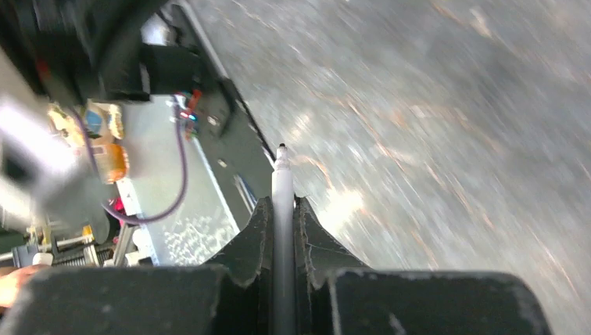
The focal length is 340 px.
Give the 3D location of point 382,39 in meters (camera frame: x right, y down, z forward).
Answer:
(0.062, -0.091, 0.241)

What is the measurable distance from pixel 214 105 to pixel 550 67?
340mm

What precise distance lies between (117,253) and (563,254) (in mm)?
911

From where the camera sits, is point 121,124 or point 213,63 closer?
point 213,63

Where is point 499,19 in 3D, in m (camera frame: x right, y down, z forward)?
(0.112, -0.081, 0.185)

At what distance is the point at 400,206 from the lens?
249 millimetres

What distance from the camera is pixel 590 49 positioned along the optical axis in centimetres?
16.0

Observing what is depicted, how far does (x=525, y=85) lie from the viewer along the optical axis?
18.1 centimetres

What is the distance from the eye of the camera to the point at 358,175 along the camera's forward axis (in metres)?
0.274

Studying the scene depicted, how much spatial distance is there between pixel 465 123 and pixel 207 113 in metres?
0.320

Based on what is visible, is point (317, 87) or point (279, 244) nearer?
point (279, 244)

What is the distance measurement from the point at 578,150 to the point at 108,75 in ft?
0.743

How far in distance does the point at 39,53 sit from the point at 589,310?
0.277 metres

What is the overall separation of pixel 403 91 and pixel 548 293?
0.476ft

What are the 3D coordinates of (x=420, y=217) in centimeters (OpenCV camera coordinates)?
(8.7, 3.5, 23.8)

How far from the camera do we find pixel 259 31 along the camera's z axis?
34.4cm

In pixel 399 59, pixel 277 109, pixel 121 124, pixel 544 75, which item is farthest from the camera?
pixel 121 124

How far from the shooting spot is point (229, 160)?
16.45 inches

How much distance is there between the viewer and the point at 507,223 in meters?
0.197

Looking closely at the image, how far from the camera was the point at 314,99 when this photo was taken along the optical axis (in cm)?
29.9

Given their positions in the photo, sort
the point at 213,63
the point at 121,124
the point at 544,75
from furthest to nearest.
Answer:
1. the point at 121,124
2. the point at 213,63
3. the point at 544,75

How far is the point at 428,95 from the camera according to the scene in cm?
22.2

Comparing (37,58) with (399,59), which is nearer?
(37,58)
